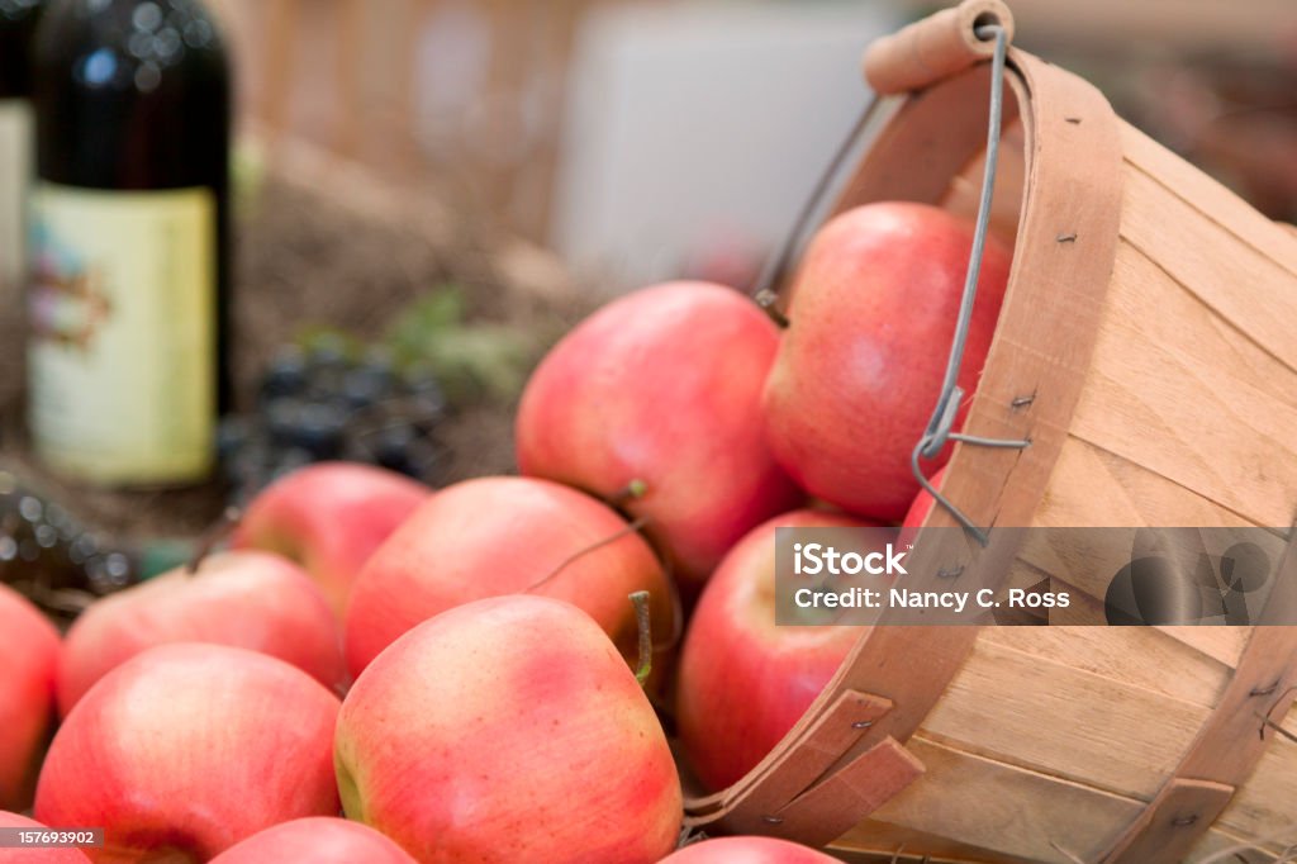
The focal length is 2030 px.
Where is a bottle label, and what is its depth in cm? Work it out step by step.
Pixel: (122, 332)
Edges: (119, 193), (127, 483)
Size in pixels = √((127 - 119)² + (483 - 193)²) = 290 px
True size ≈ 10.8 cm
Distance from the camera = focal length · true size / size in pixels = 2030 · 10.8 / 290 = 75.6 cm
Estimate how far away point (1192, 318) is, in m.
0.434
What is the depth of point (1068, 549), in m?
0.420
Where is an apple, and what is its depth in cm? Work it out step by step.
Pixel: (506, 560)
Edges: (356, 582), (651, 550)
Size in pixels = √((651 - 356)² + (582 - 550)²) = 297 px
True size ≈ 7.1 cm
Distance from the camera = focal length · true size / size in pixels = 2030 · 7.1 / 297 = 48.5 cm
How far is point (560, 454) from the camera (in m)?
0.528
